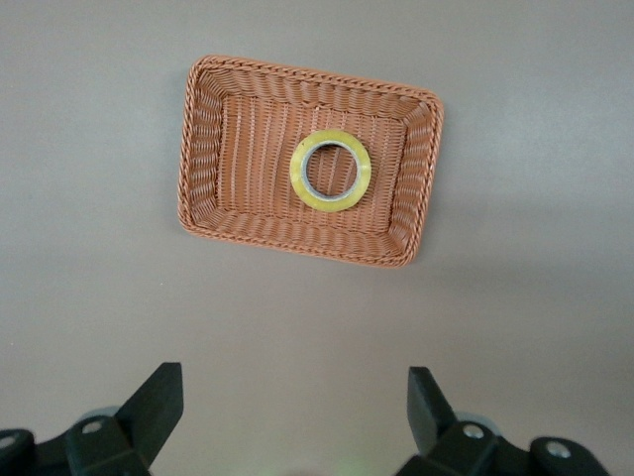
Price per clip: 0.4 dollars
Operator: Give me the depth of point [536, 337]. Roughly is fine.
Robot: About 62 centimeters.
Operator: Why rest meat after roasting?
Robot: Resting lets the juices settle, so less is lost when the meat is cut.
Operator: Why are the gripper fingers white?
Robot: The gripper fingers are actually black, not white.
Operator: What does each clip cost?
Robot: Each clip costs 0.4 dollars.
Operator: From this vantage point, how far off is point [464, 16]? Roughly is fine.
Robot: About 53 centimeters.
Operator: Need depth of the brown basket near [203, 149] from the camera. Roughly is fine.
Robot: About 55 centimeters.
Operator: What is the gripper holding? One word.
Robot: Nothing
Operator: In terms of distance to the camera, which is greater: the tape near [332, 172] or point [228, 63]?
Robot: The tape near [332, 172].
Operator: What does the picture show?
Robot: A roll of tape lies in a woven basket on a plain grey surface, with two black gripper fingers at the bottom edge.
